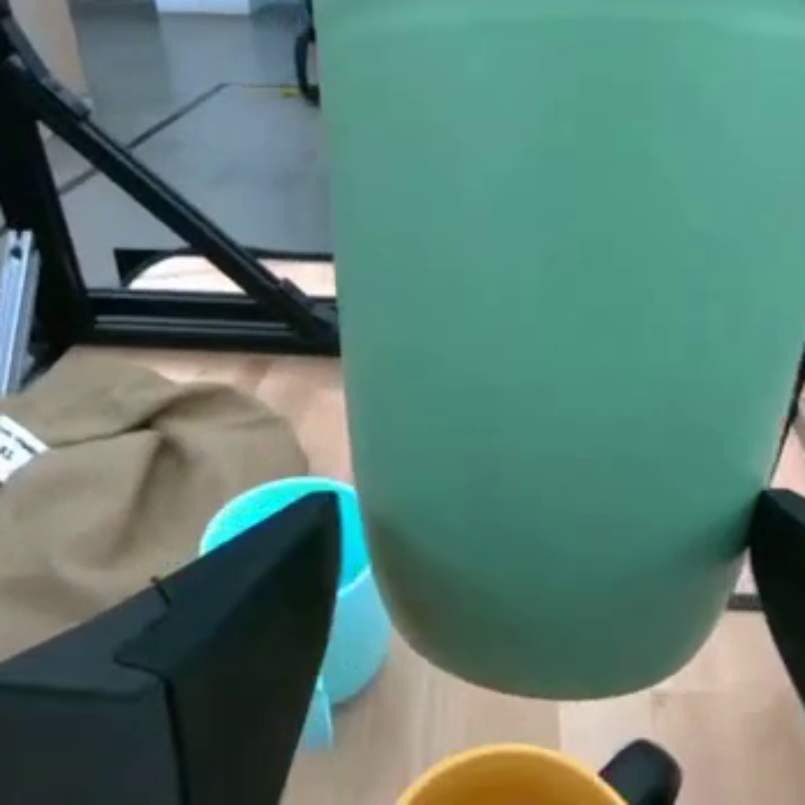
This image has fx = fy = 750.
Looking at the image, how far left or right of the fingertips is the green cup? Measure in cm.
0.2 centimetres to the right

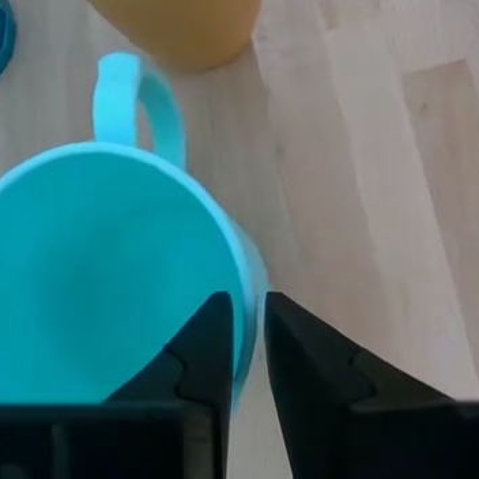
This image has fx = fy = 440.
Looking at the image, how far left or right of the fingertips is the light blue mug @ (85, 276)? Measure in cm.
5.2 centimetres to the left

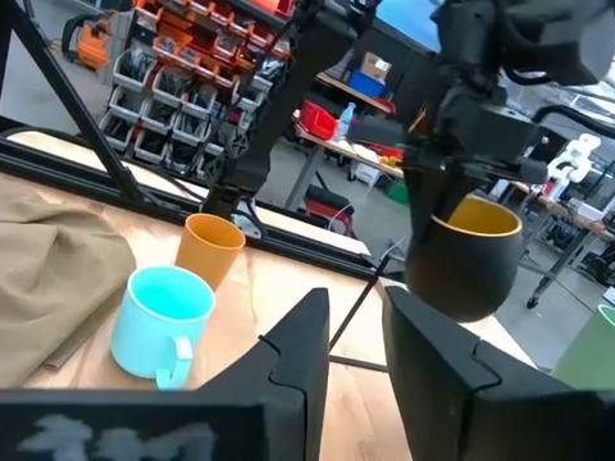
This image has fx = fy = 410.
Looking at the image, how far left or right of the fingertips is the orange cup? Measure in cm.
13.4 centimetres to the left

